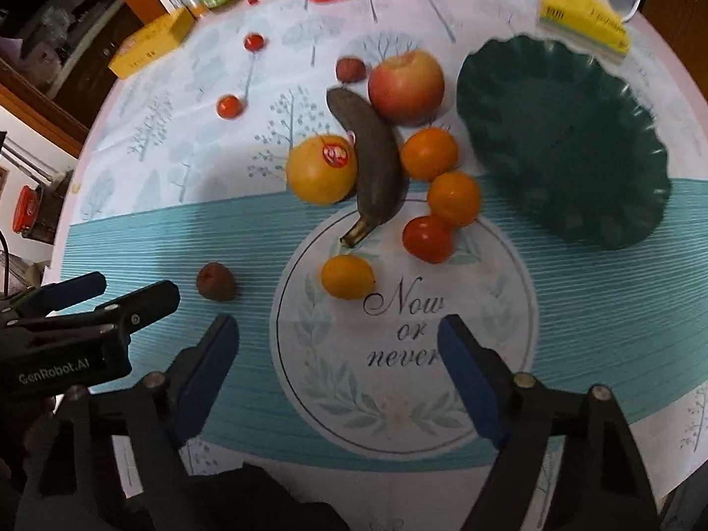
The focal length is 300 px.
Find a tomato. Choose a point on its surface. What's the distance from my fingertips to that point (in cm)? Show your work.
Where the fingertips would meet: pixel (341, 319), depth: about 12.9 cm
Tomato: pixel (429, 238), depth: about 19.5 cm
Forward = object depth - fingertip depth = 19.5 - 12.9 = 6.6 cm
Right of the fingertips: about 5.9 cm
Down from the fingertips: about -3.5 cm
Distance = sqrt(forward^2 + right^2 + down^2) = sqrt(6.6^2 + 5.9^2 + (-3.5)^2) = 9.5 cm
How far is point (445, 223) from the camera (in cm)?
19.8
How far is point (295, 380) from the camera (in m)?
0.211
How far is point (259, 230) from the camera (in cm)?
25.7
